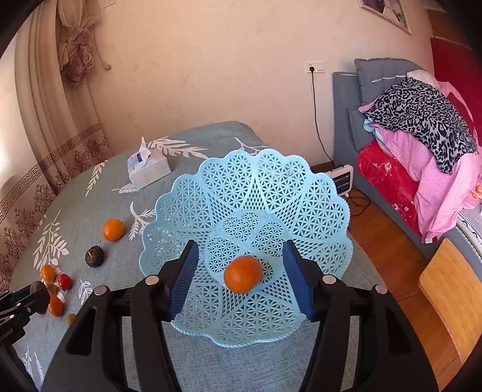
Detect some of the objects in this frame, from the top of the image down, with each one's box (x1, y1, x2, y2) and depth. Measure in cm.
- gray bed: [333, 59, 482, 279]; 117.8 cm
- white tissue pack: [127, 137, 171, 190]; 36.1 cm
- blue plastic basket: [139, 149, 353, 347]; 25.4 cm
- white power strip: [326, 165, 353, 197]; 113.9 cm
- orange fruit: [102, 218, 125, 242]; 25.6 cm
- orange fruit: [224, 255, 263, 294]; 15.4 cm

